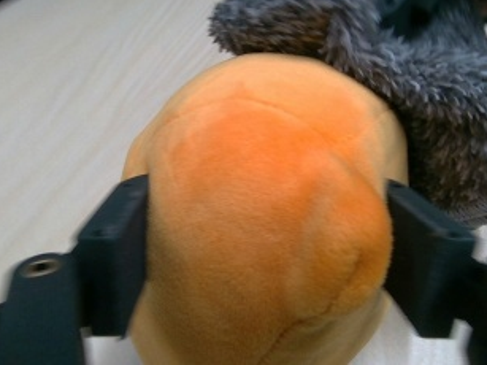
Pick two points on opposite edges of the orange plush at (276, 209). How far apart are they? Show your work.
Physical size ≈ 5.4 cm
Edges: (149, 209), (386, 209)
Size in the image = 386 - 149 = 237 px
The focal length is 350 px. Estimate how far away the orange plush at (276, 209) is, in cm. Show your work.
Depth = focal length · physical size / size in the image = 350 · 5.4 / 237 = 8.0 cm
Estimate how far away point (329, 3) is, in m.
0.105
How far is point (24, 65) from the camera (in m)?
0.357
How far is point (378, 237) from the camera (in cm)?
7.3
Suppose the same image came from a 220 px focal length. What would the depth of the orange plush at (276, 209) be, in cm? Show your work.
Depth = focal length · physical size / size in the image = 220 · 5.4 / 237 = 5.0 cm
